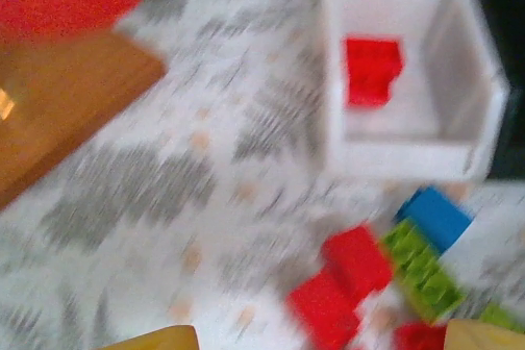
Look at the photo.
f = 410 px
Moving the center of a region of interest from the red plastic lego brick at [318, 302] over to the lime green lego at [431, 292], is the horizontal move to the right or left?
right
Looking at this photo, which side of the red plastic lego brick at [318, 302] holds the lime green lego at [431, 292], right or left?
right
If the camera had to dodge the blue lego at [429, 209], which way should it dodge, left or right?
left
If this photo were flipped left-to-right, on which side would the blue lego at [429, 209] appear, right or left?
left
